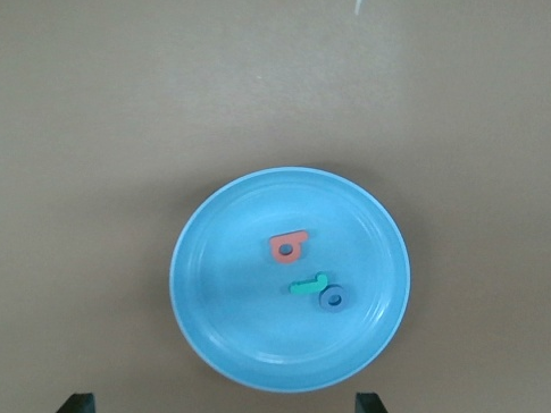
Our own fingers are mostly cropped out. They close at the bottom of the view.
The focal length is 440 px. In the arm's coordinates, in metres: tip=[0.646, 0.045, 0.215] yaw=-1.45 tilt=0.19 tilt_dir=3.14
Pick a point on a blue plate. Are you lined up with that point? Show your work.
Blue plate: pixel (257, 315)
Spot straight below the gripper: (247, 241)
Offset right in the image ~ 0.006 m
Offset up in the image ~ -0.067 m
Image right, in the arm's axes = (cos(yaw), sin(yaw)) = (cos(-1.45), sin(-1.45)) = (0.121, -0.993)
Image up, in the arm's axes = (-sin(yaw), cos(yaw)) = (0.993, 0.121)
Move = offset right * image right + offset up * image up = 0.006 * (0.121, -0.993) + (-0.067) * (0.993, 0.121) = (-0.066, -0.014) m
New position = tip + move = (0.646, 0.045) + (-0.066, -0.014) = (0.580, 0.031) m
Length of the move = sqrt((-0.066)**2 + (-0.014)**2) = 0.067 m
Lined up (within 0.02 m)? 0.067 >= 0.02, so no
